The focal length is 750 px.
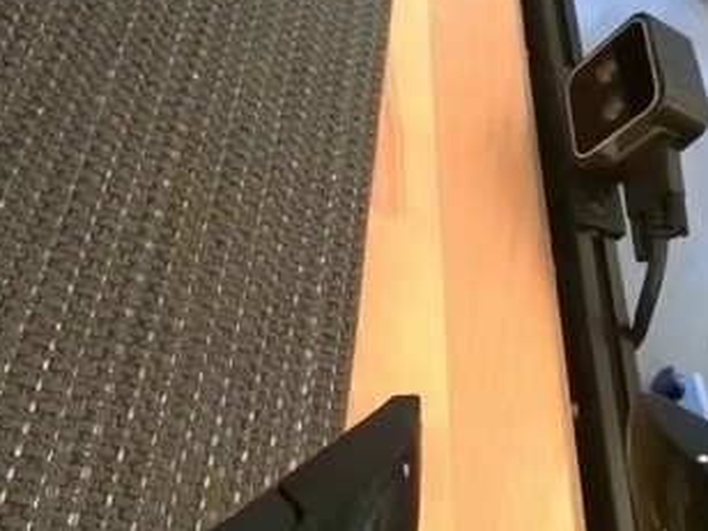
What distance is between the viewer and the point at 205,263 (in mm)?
214

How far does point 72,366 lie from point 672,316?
1588 mm

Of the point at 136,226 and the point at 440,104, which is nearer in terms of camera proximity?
the point at 136,226

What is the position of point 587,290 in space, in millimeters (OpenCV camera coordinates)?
(87, 9, 269)

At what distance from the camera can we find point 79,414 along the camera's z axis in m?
0.181

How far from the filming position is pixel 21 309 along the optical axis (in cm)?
18.7

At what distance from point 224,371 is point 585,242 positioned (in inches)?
5.91

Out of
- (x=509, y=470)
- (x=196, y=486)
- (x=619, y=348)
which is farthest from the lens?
(x=619, y=348)

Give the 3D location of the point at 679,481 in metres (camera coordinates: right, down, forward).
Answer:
(0.038, 0.025, 0.081)

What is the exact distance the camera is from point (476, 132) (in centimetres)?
29.1

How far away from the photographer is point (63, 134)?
0.706ft

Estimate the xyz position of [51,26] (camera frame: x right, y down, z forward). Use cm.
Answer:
(-8.7, -6.9, 22.9)

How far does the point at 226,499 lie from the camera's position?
0.606ft

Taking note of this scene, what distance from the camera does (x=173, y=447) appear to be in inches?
7.32

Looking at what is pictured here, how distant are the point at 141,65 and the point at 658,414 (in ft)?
0.642

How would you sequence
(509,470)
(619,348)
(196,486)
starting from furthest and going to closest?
(619,348) → (509,470) → (196,486)

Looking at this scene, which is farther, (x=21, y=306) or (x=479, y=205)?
(x=479, y=205)

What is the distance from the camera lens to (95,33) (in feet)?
0.773

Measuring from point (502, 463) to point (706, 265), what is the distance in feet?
5.543

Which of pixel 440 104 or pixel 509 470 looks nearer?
pixel 509 470

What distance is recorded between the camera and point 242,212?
228mm

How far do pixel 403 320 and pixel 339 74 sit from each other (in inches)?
3.73
